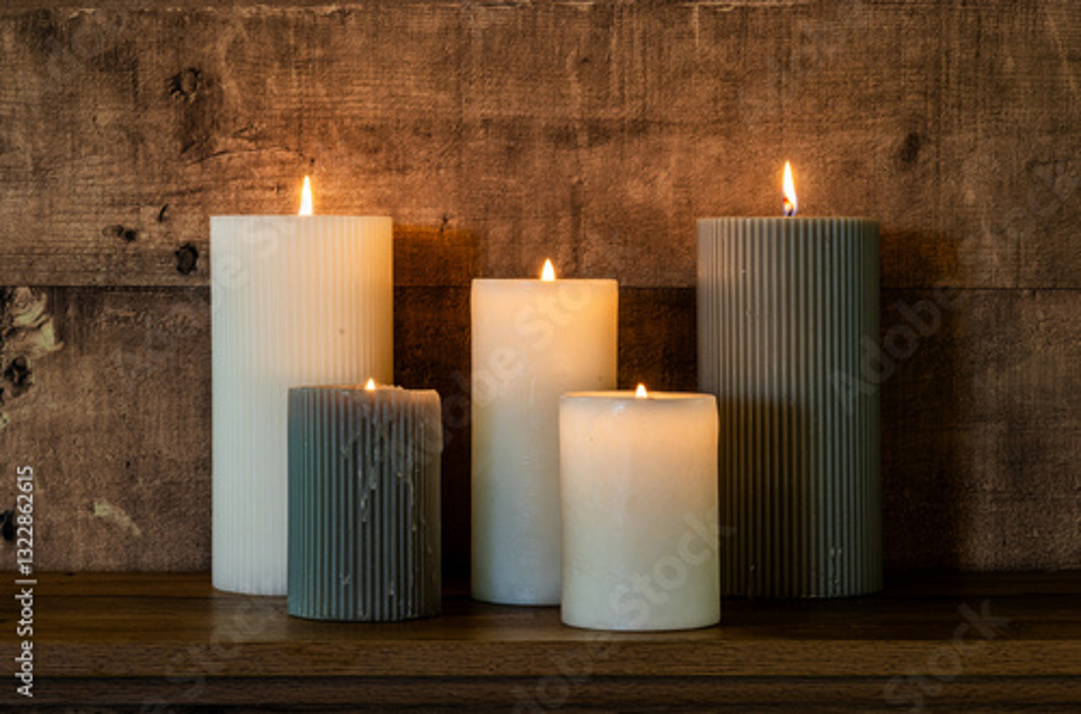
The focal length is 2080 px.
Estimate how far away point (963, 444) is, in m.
0.899
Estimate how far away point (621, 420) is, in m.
0.773
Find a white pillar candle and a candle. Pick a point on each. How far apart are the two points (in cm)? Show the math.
White pillar candle: pixel (275, 351), depth ≈ 83.7 cm
Candle: pixel (794, 397), depth ≈ 82.8 cm
Difference across the image ≈ 20.9 cm
Depth difference = 83.7 - 82.8 = 0.9 cm
Total distance = sqrt(difference across the image^2 + depth difference^2) = sqrt(20.9^2 + 0.9^2) = 20.9 cm
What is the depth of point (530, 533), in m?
0.826
